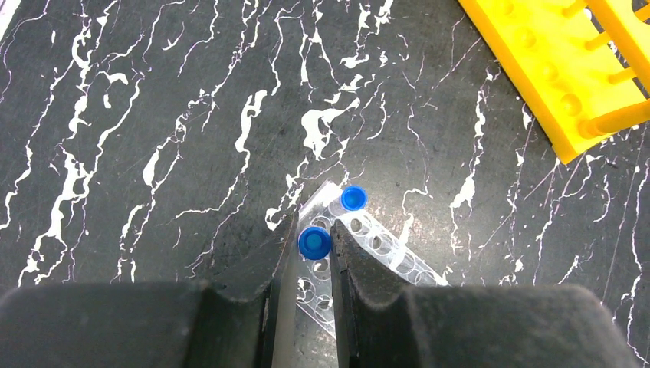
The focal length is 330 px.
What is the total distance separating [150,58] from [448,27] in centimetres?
24.2

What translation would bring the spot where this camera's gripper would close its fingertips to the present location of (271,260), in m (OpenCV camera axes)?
(-0.012, 0.004, -0.052)

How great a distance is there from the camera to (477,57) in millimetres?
269

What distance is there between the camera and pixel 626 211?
0.851 ft

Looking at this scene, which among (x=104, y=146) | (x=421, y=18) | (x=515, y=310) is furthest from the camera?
(x=421, y=18)

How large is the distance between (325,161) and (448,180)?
0.317ft

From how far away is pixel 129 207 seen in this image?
0.807 ft

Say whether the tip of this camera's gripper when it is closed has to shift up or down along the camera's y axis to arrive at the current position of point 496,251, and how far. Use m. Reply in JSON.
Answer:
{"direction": "down", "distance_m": 0.031}

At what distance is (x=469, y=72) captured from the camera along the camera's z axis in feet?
0.878

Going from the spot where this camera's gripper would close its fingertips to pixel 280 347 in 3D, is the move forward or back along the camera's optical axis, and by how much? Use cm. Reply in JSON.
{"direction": "back", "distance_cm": 8.0}

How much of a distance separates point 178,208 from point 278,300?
0.204 meters

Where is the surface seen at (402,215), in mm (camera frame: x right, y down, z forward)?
(64, 22, 253)

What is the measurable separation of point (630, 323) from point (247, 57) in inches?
14.13

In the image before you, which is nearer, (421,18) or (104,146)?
(104,146)

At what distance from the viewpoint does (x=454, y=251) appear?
25.2 centimetres

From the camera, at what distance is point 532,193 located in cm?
25.9

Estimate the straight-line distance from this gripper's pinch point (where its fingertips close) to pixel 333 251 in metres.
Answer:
0.037

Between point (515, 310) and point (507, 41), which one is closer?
point (515, 310)

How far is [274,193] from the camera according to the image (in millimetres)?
252

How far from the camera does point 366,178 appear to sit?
25.5 centimetres

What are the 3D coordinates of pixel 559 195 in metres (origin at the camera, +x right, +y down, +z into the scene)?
(0.190, 0.007, 0.259)

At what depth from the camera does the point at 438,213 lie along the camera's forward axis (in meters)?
0.255

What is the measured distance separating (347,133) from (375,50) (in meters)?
0.072

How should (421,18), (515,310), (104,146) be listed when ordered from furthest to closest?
(421,18) → (104,146) → (515,310)

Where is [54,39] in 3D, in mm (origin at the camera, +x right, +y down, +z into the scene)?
(-209, -117, 258)

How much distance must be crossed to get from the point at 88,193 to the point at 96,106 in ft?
0.220
